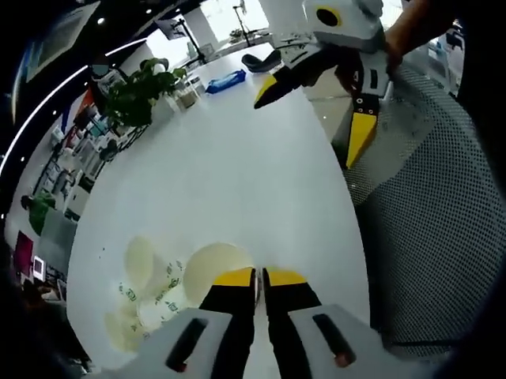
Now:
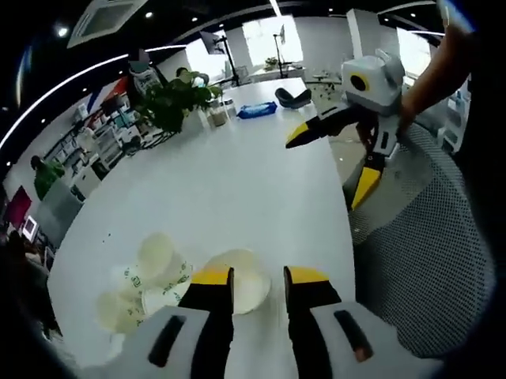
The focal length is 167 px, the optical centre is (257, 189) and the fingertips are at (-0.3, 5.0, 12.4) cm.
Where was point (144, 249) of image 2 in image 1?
[128, 259]
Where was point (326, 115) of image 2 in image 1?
[295, 62]
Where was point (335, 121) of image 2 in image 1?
[308, 68]
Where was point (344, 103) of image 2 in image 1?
[315, 46]
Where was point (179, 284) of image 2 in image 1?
[170, 290]
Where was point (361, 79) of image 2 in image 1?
[331, 12]
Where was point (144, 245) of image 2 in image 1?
[128, 254]
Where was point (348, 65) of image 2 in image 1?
[311, 0]
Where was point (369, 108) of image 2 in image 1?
[347, 45]
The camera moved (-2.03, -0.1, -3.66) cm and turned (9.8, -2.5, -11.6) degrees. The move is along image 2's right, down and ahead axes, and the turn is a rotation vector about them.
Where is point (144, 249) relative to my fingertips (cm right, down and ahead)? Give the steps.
In image 1: (128, 259)
Lens distortion: too large to triangulate
Estimated depth: about 18.5 cm
Right of the camera: about -15.9 cm
Down from the camera: about 8.6 cm
From the fingertips = (right, down, depth) - fingertips = (-15.9, 8.6, 18.5) - (-0.3, 5.0, 12.4) = (-15.6, 3.6, 6.1) cm
Would the fingertips close on that exact spot? no
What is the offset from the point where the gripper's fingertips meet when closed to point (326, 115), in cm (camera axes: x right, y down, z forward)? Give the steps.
In image 1: (295, 62)
Lens distortion: too large to triangulate
Estimated depth: about 21.8 cm
Right of the camera: about 10.3 cm
Down from the camera: about -11.0 cm
From the fingertips = (right, down, depth) - fingertips = (10.3, -11.0, 21.8) - (-0.3, 5.0, 12.4) = (10.6, -16.0, 9.4) cm
Would the fingertips close on that exact spot? no
